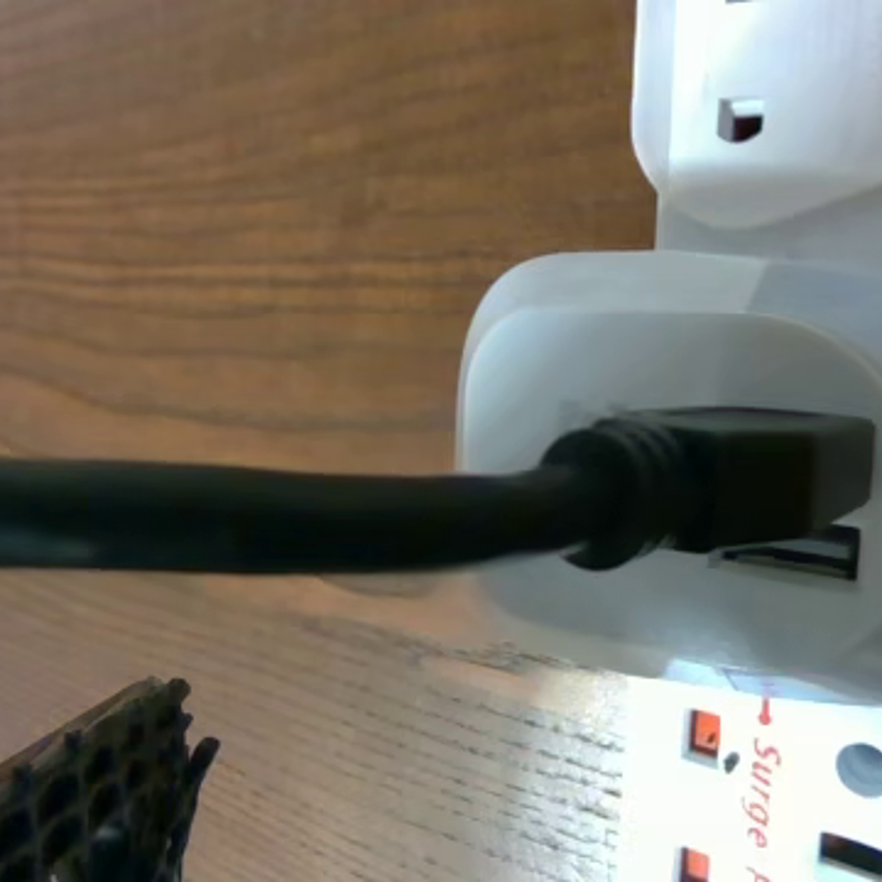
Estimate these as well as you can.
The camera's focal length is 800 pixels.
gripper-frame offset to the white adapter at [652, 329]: 1.1 centimetres right, 4.7 centimetres up, 0.8 centimetres forward
